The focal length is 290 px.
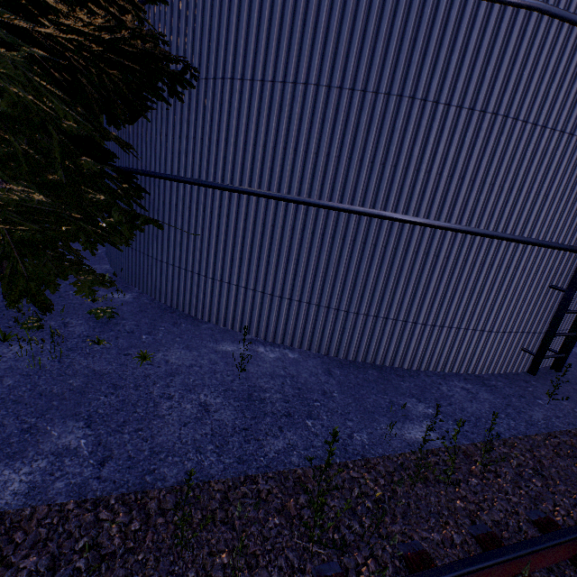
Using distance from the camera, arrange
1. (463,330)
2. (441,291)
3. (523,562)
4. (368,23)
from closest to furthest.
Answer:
(523,562) → (368,23) → (441,291) → (463,330)

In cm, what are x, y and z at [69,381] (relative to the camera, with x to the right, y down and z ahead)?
(-291, 124, 384)

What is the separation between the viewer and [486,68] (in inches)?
167

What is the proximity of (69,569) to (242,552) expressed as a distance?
1177mm

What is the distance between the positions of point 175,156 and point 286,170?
7.98 feet

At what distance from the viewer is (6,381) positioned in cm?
366

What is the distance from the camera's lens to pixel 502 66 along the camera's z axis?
13.9 ft

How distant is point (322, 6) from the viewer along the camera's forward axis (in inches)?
167

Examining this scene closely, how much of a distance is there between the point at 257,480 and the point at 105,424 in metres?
1.86

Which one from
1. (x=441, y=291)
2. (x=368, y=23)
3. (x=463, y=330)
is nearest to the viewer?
(x=368, y=23)

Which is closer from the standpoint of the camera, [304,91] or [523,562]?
[523,562]

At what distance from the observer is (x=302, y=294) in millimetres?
5465

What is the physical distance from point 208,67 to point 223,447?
5.97m

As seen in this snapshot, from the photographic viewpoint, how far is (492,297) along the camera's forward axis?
5.46 meters

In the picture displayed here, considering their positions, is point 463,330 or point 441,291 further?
point 463,330

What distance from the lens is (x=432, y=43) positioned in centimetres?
417

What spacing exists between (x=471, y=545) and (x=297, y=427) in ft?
6.46

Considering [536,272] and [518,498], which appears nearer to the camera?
[518,498]

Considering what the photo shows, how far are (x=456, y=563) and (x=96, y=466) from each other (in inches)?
127

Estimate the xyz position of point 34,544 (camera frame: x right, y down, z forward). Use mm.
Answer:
(-1852, 1865, 2105)

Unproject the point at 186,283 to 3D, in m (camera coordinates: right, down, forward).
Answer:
(-2.23, -0.11, 6.28)

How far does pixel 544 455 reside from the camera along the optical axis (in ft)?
12.8

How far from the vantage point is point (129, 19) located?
3.11 meters
